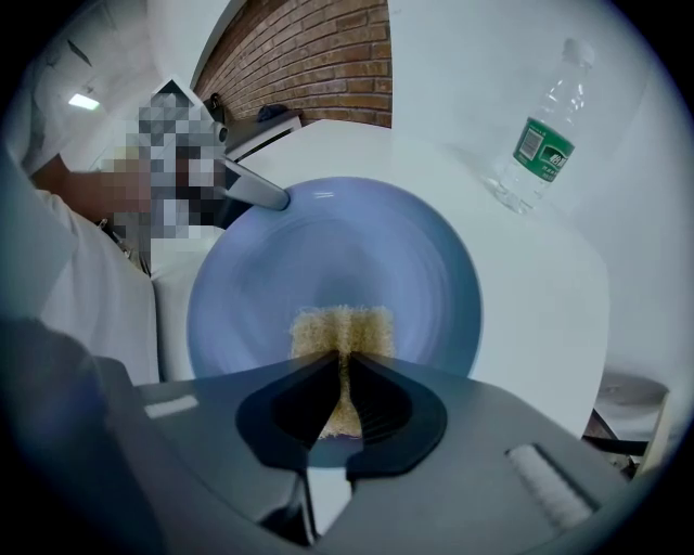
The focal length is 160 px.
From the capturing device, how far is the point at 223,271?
0.499ft

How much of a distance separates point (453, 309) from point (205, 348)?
0.219 metres

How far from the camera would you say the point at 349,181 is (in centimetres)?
17.1

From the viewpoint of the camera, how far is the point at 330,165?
253 millimetres

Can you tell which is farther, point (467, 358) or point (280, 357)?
point (280, 357)

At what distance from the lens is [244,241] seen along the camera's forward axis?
0.545ft

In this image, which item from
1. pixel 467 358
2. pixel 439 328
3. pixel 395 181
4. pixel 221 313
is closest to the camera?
pixel 467 358

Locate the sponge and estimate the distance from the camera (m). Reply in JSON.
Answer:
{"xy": [341, 326], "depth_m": 0.121}

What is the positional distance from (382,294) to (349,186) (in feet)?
0.407

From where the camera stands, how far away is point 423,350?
10.6 centimetres

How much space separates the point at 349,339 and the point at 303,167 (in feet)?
0.969

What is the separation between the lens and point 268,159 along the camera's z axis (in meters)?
0.305

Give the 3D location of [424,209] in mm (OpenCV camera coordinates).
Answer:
(74, -60, 143)

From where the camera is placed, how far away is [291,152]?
0.304 metres

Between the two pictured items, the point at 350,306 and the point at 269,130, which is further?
the point at 269,130

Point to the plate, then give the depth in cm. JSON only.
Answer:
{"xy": [336, 244], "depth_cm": 16.9}

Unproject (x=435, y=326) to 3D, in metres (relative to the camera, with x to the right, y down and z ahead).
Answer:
(0.067, 0.041, 0.112)

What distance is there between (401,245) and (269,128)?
0.892 m

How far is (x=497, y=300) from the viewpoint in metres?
0.122
